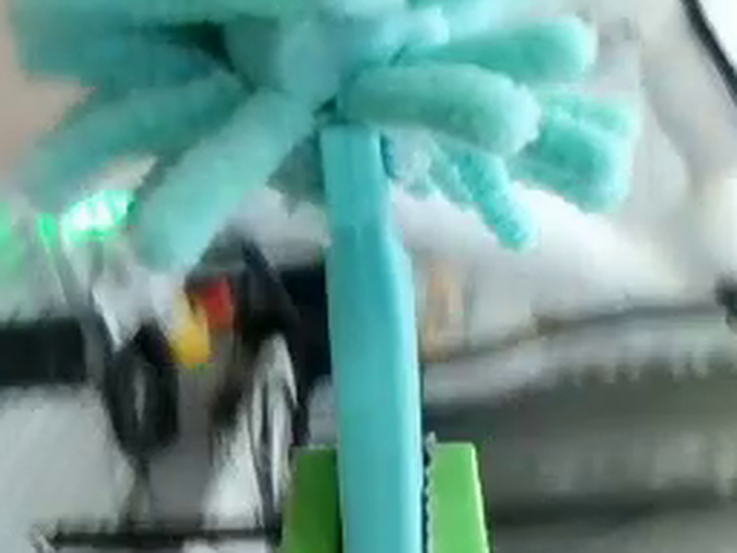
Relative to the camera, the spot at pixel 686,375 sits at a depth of 412.5 cm.
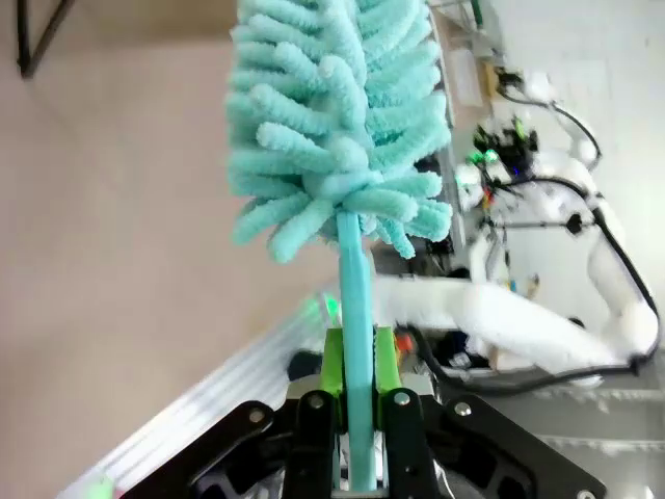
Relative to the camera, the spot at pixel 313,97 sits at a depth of 11.7 cm.
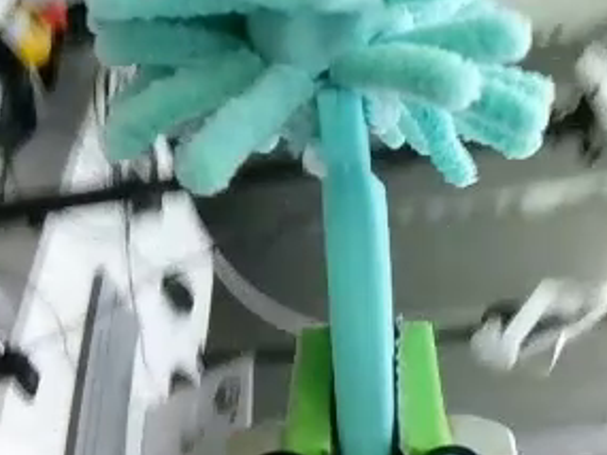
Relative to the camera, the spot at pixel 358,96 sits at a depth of 12.6 cm.
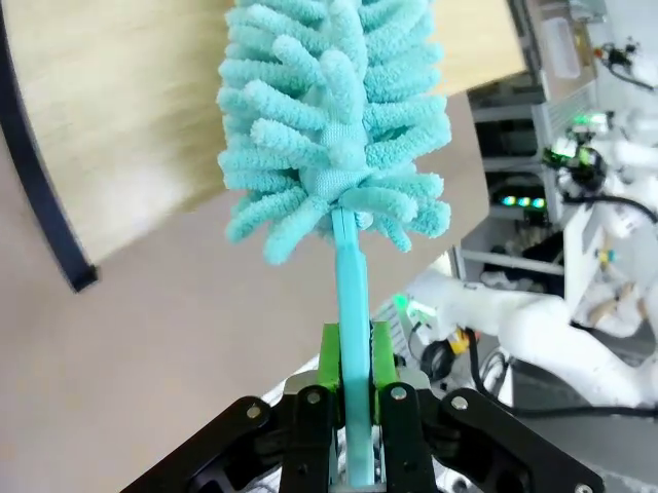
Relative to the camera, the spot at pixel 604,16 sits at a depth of 154.6 cm.
